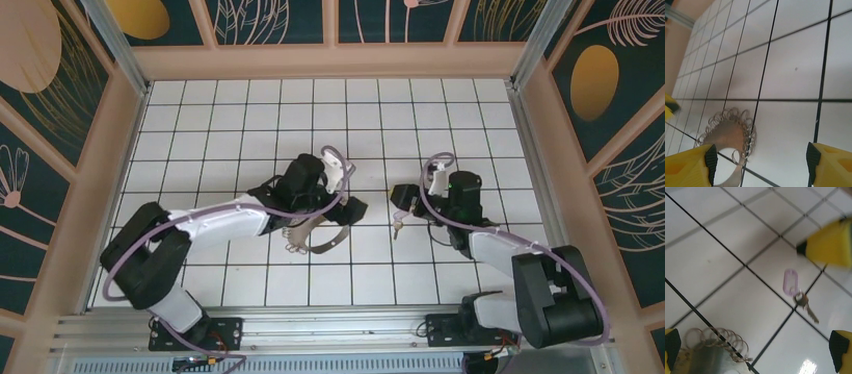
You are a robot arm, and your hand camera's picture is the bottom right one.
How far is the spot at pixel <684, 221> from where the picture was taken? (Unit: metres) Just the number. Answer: 0.249
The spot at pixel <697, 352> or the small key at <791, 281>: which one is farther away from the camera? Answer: small key at <791, 281>
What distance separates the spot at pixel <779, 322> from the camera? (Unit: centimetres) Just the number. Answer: 21.6
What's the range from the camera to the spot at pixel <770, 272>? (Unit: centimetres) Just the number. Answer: 25.0
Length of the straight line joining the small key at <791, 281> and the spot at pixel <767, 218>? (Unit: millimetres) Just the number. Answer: 140
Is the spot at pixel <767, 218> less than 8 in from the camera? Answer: No
